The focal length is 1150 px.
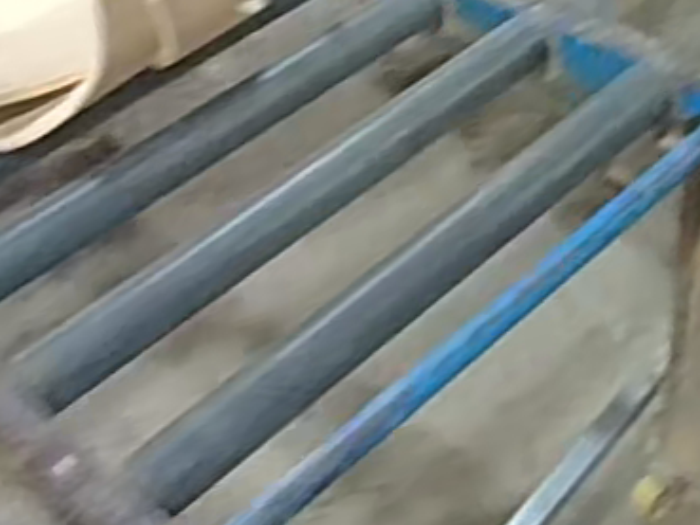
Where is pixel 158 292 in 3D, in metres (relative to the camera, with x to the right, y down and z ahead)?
(-0.157, 0.024, 0.975)

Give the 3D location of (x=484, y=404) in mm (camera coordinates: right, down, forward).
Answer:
(202, 210, 1717)

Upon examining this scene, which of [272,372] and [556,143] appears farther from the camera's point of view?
[556,143]

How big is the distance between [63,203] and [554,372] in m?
0.980

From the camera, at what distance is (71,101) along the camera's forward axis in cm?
106.9

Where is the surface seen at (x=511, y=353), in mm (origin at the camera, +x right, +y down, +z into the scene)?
(246, 137, 1747)

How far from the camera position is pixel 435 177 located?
203.2cm

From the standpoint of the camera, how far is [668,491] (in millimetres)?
1483

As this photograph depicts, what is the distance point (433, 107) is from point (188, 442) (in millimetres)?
450

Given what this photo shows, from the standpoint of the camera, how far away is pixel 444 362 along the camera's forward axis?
2.988 ft

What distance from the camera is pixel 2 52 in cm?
116.7

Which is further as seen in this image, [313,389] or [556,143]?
[556,143]

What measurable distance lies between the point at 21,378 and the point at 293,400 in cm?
20.8

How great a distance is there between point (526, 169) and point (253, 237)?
0.250 m

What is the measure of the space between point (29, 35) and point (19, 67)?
0.034 metres

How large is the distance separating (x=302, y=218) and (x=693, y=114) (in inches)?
14.81

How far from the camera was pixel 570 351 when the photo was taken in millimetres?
1792

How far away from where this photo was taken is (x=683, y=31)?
225.1cm

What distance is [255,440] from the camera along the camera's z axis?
0.858m

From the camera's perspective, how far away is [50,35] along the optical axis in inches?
46.64
